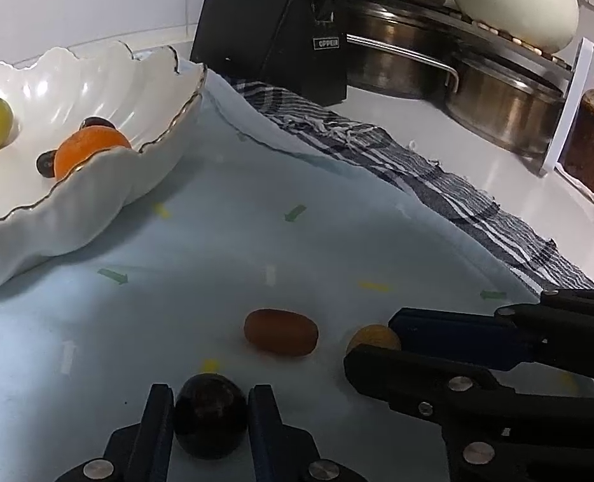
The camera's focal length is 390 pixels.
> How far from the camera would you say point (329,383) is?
5.5 inches.
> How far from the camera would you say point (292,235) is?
7.9 inches.
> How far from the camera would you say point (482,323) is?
5.0 inches.
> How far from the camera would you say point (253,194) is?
8.9 inches.
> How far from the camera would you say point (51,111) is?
10.4 inches.
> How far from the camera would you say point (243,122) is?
12.4 inches.
